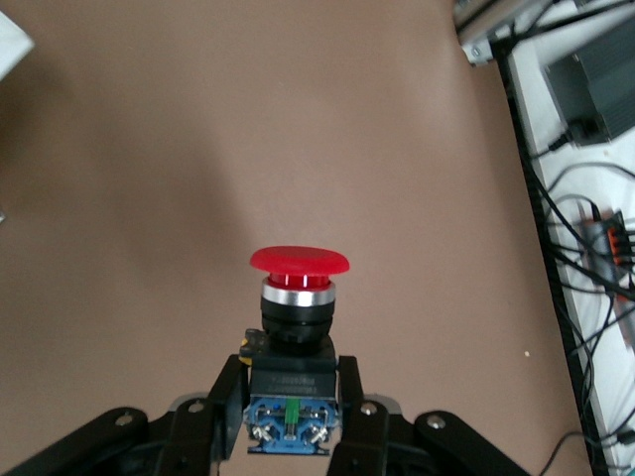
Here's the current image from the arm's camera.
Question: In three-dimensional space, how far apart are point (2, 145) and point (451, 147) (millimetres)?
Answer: 513

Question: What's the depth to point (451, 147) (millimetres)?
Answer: 488

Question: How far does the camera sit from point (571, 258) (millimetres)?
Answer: 525

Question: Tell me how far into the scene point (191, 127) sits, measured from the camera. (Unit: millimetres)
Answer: 435

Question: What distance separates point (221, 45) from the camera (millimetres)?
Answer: 431

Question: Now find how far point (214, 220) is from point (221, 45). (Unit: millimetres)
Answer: 199

